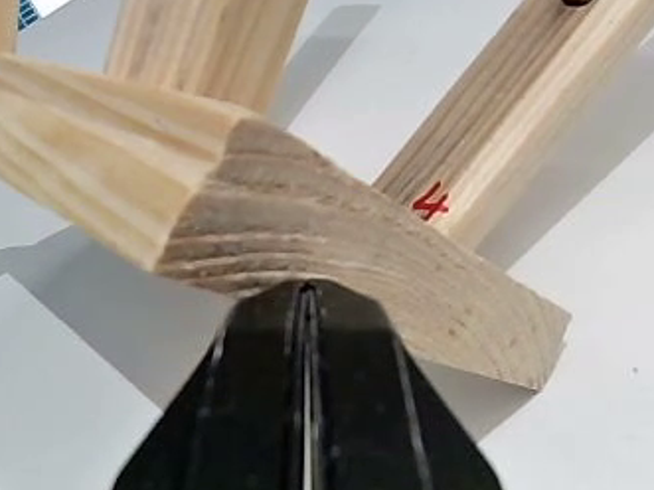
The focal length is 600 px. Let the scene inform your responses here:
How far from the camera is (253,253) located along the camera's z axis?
9.7 cm

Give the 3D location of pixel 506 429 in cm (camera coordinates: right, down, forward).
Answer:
(5.1, 5.2, 17.0)

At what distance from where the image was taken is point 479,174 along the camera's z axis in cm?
16.3

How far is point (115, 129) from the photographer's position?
0.097 metres

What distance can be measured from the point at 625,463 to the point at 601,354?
3.4 centimetres

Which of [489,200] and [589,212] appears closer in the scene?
[489,200]

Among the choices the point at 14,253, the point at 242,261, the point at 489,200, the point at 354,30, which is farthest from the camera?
the point at 354,30

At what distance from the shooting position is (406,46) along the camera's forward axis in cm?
36.3

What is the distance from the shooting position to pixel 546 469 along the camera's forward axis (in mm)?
159

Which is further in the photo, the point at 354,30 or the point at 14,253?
the point at 354,30

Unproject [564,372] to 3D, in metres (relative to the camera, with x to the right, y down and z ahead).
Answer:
(0.069, 0.038, 0.178)

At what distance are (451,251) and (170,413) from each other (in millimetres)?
78

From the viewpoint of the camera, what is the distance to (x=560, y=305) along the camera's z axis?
0.195 meters

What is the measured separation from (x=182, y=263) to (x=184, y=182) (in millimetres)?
12

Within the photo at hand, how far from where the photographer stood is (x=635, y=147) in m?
0.238

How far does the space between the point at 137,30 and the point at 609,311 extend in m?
0.156

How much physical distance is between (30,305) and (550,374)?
238mm

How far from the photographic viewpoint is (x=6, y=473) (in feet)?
0.703

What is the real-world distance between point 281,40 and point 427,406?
3.58 inches

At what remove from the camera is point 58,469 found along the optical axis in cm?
20.8

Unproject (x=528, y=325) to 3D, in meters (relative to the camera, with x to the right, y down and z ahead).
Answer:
(0.054, 0.022, 0.163)

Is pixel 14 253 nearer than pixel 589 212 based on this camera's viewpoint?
No

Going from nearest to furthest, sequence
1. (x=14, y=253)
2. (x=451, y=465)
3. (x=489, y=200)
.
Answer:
(x=451, y=465) < (x=489, y=200) < (x=14, y=253)
